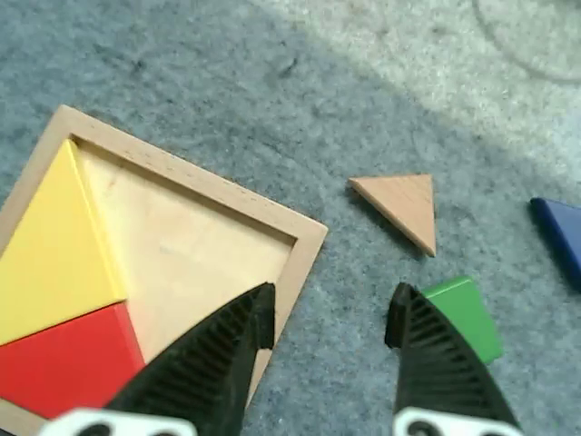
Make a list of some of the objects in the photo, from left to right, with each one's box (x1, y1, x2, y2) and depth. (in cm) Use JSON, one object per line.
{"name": "yellow triangle block", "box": [0, 140, 125, 345], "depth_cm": 16.1}
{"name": "red triangle block", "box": [0, 302, 144, 419], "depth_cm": 15.8}
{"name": "wooden puzzle tray", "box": [0, 106, 327, 436], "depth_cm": 17.1}
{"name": "wooden triangle block", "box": [350, 174, 436, 257], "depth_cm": 17.0}
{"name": "green block", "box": [422, 276, 502, 363], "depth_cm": 16.7}
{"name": "blue block", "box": [530, 198, 581, 291], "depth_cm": 17.3}

